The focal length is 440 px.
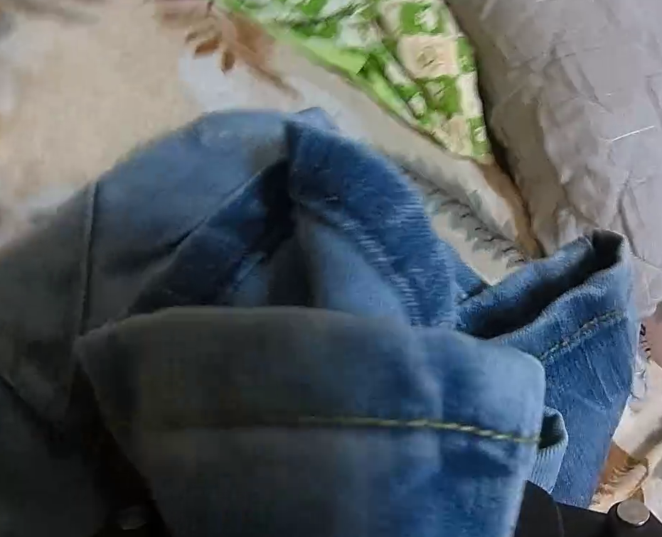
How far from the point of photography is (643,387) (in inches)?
15.29

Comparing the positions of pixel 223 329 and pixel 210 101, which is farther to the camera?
pixel 210 101

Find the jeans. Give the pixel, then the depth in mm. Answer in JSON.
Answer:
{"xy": [296, 388], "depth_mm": 69}

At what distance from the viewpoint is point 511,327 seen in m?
0.117

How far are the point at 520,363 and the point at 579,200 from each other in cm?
29.3

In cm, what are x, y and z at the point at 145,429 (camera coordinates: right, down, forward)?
(-3.7, 3.1, 7.6)

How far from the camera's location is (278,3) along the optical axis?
32.1cm

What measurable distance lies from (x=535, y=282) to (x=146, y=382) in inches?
4.18

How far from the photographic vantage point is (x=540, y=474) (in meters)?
0.092

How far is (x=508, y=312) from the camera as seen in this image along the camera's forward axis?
0.390 ft

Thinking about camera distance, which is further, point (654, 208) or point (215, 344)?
point (654, 208)

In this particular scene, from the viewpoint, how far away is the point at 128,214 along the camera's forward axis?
12.6cm

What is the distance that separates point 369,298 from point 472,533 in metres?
0.057

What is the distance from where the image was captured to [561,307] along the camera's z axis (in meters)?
0.106

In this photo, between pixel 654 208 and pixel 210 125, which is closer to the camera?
pixel 210 125

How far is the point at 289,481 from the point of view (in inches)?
2.48

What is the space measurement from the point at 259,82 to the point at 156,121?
0.093 meters

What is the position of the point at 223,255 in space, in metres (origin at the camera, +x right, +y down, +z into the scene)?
(-0.029, -0.004, 0.115)
